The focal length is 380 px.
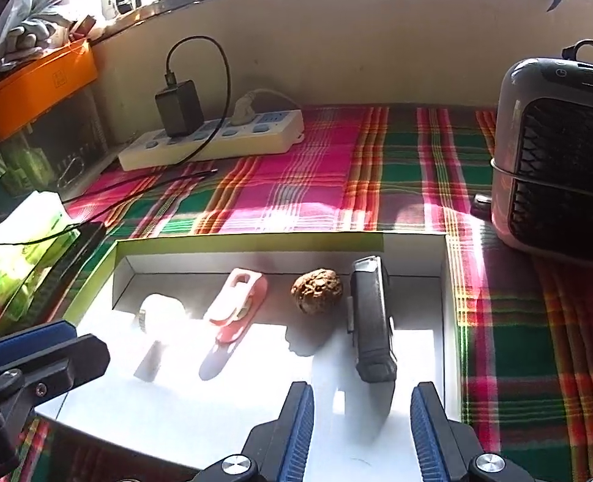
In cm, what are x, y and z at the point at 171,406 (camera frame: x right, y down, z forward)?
(-7.4, 9.0, 19.1)

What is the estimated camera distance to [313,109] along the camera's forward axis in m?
0.508

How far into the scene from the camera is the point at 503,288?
0.679 feet

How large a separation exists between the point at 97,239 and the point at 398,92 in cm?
40.6

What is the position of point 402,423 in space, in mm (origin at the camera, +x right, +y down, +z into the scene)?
(49, 85, 156)

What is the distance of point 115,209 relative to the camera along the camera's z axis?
39.9 centimetres

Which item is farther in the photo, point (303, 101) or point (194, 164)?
point (303, 101)

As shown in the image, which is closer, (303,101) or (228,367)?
(228,367)

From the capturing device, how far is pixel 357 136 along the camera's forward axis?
416 mm

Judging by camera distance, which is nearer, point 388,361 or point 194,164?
point 388,361

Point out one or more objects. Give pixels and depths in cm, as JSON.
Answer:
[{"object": "small heater", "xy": [585, 160], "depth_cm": 16.0}, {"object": "black cylinder", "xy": [372, 325], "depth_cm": 17.4}, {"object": "power strip", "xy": [220, 143], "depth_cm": 42.5}, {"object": "pink clip", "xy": [237, 310], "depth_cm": 21.4}, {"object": "walnut", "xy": [317, 288], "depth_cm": 20.5}, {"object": "shallow white box", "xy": [215, 426], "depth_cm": 17.6}]

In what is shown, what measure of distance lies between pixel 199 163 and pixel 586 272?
41.1 cm

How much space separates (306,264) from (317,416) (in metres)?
0.100

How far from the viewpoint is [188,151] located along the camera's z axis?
44.5 cm

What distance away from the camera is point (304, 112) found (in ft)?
1.660

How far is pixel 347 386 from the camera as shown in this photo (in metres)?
0.179

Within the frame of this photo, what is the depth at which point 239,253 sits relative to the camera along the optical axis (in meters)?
0.250

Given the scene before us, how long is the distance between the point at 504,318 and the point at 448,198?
0.423 ft
